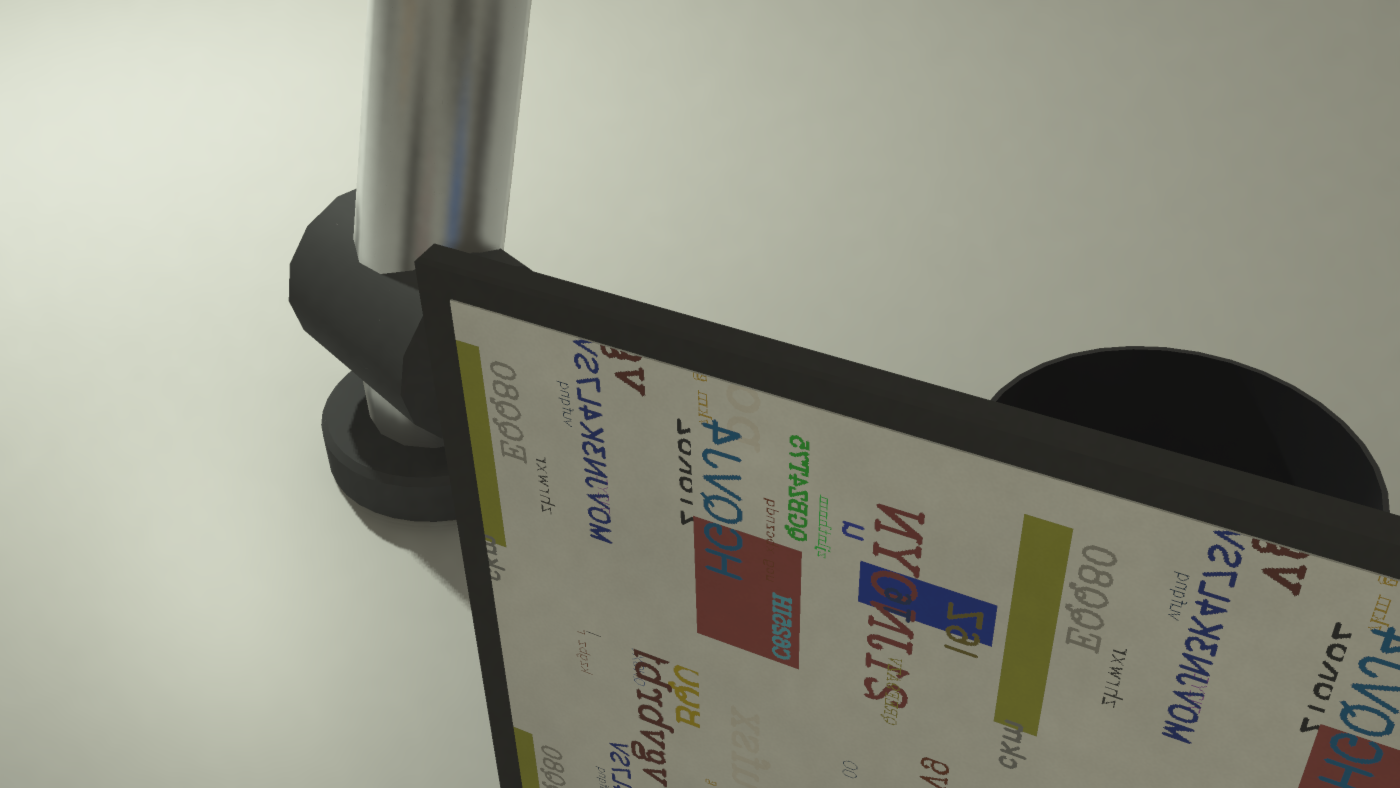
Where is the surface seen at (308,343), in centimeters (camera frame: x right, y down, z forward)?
(-26.2, -3.4, 106.8)

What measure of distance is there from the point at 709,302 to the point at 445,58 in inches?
13.33

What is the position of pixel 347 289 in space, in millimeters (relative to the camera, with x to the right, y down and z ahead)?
(-194, -57, 879)

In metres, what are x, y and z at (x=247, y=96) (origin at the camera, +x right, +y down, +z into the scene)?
(-0.377, -0.248, 1.333)

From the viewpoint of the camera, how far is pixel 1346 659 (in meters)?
0.312

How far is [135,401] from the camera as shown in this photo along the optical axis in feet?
3.363

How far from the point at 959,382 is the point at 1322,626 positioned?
716 mm

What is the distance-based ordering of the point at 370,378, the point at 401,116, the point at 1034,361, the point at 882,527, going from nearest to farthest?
the point at 882,527 < the point at 401,116 < the point at 370,378 < the point at 1034,361

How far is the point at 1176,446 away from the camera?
0.893 meters

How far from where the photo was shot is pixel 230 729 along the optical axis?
0.818 meters

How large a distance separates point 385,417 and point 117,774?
244 mm

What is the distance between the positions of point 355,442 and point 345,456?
1.2cm

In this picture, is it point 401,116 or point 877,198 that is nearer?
point 401,116

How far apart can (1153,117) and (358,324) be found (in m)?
0.704

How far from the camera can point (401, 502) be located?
920 mm

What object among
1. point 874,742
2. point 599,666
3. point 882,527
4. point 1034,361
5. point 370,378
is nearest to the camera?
point 882,527

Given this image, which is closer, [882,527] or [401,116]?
[882,527]

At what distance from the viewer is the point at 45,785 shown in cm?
79.3

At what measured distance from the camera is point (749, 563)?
377 millimetres

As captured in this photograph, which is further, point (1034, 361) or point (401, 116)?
point (1034, 361)

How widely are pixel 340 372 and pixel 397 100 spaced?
0.906ft

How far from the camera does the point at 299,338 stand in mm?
1073

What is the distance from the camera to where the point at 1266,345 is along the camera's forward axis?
1.045m
